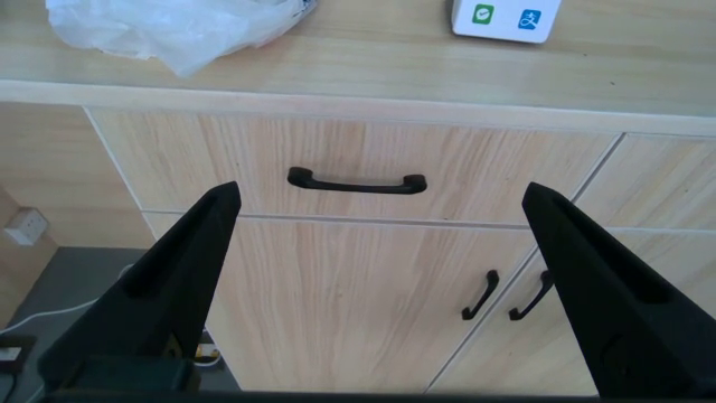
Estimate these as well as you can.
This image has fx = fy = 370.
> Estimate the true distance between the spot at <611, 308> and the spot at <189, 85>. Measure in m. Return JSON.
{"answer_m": 0.305}
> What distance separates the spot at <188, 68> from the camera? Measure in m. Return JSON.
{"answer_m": 0.254}
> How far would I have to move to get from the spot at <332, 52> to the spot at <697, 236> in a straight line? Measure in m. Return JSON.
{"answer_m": 0.513}
